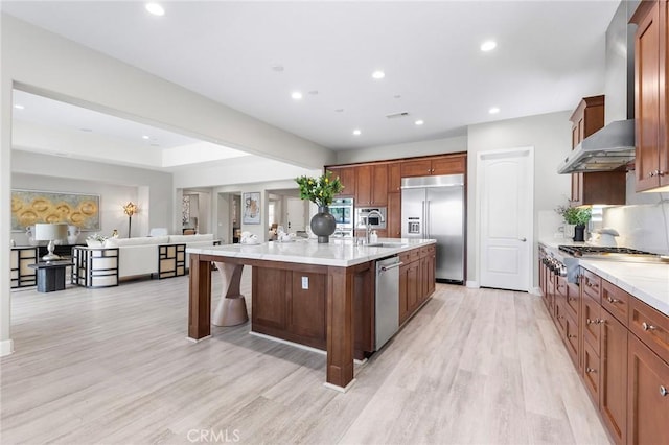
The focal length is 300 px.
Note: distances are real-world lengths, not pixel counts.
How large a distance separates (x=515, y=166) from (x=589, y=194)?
1965 mm

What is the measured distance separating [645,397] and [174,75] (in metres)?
4.66

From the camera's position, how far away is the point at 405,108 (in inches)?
183

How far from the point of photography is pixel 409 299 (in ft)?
11.3

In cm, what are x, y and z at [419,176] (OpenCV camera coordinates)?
(165, -90, 591)

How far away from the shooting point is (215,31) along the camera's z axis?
2807mm

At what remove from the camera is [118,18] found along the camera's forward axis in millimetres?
2631

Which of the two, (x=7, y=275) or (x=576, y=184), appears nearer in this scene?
(x=7, y=275)

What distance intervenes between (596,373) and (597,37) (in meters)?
3.00

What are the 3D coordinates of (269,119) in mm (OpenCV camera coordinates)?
(-1106, -1743, 5152)

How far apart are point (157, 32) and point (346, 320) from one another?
308cm

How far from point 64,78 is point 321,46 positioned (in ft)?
8.13

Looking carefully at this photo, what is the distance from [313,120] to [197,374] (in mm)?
4178

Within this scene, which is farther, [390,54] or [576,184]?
[576,184]

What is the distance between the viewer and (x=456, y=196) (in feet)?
18.1

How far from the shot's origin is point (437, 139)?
631 cm

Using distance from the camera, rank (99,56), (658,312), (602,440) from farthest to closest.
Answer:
(99,56)
(602,440)
(658,312)

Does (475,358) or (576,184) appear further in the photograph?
(576,184)

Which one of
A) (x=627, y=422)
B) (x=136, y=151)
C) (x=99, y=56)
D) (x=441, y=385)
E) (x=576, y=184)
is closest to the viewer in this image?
(x=627, y=422)

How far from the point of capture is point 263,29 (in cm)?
277

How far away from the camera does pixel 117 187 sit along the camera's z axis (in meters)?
9.11

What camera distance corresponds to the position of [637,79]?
2016 mm

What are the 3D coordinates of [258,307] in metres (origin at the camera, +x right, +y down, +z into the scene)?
(-0.77, 0.87, 3.10)
